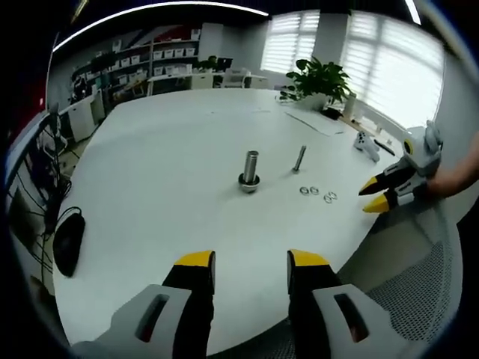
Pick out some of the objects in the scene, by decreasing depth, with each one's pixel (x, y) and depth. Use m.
1. white storage box: [189, 51]; 3.219 m
2. black computer monitor: [223, 63]; 2.797 m
3. green potted plant: [209, 65]; 2.577 m
4. green potted plant: [315, 81]; 0.757 m
5. white game controller: [363, 141]; 0.495 m
6. large metal bolt: [248, 182]; 0.254 m

